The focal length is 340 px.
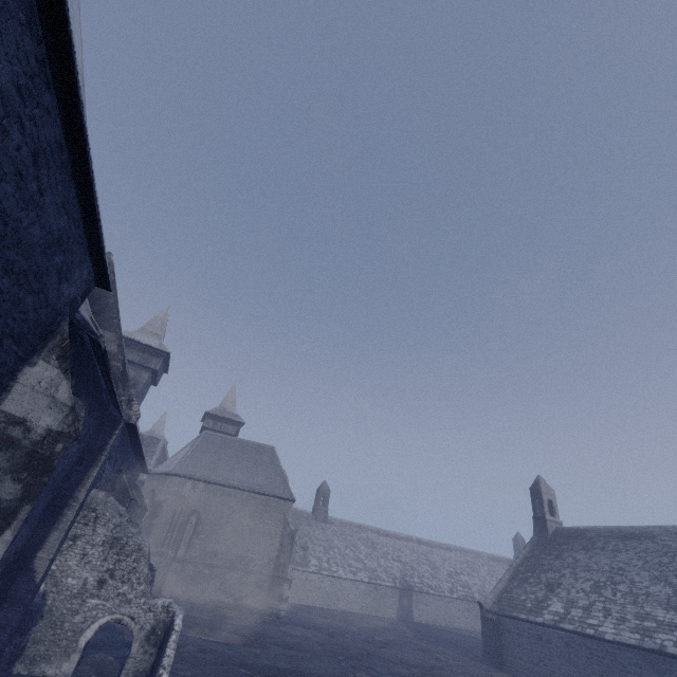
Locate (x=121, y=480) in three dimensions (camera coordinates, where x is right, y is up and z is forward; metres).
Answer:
(-9.58, -6.27, 14.91)

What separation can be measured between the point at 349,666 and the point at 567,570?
16.4 metres

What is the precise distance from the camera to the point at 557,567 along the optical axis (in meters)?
23.4

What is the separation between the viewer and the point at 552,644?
19.3 metres

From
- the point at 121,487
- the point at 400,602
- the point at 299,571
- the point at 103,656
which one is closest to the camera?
the point at 103,656

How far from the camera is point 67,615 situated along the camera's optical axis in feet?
32.9

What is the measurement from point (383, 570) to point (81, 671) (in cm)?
3746

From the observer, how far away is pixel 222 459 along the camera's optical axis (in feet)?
97.1

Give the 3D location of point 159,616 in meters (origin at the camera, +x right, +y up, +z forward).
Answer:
(-5.67, -8.79, 10.71)

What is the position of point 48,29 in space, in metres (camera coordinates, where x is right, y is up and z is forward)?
(-2.79, 2.98, 3.26)

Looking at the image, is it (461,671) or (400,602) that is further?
(400,602)

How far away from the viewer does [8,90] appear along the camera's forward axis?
3158mm

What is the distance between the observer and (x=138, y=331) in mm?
27062

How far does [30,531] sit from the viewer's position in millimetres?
9734

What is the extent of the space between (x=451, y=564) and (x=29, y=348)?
5600 centimetres

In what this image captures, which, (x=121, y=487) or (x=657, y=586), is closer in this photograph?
(x=121, y=487)

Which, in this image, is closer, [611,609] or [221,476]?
[611,609]

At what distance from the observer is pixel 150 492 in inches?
1051

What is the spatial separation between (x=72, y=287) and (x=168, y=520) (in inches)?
1018

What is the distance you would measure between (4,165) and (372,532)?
52303 mm

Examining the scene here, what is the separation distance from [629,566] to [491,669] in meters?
10.6

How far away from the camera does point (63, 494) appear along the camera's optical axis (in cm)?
1084

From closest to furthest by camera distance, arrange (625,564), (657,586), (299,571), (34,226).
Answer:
(34,226) < (657,586) < (625,564) < (299,571)
